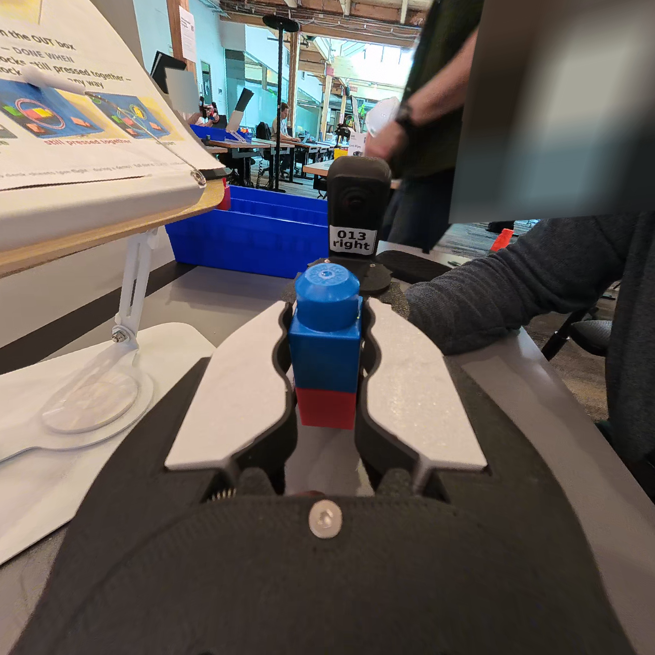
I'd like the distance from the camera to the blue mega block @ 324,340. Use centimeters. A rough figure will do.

11 centimetres

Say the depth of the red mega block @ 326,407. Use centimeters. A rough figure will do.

14 centimetres

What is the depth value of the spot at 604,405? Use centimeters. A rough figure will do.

145 centimetres

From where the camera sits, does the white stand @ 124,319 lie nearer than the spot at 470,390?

No

